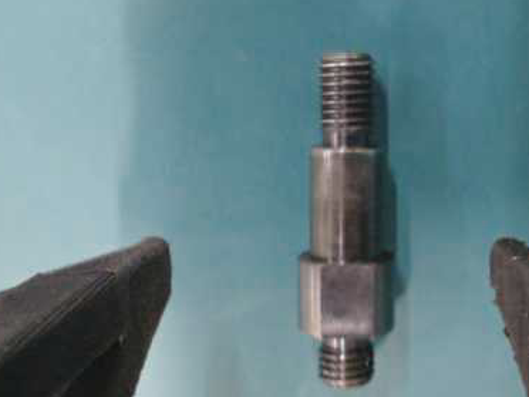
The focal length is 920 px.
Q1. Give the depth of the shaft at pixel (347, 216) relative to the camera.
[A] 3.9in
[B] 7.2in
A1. B

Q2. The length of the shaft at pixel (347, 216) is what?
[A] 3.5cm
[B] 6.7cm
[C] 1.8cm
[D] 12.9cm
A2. B

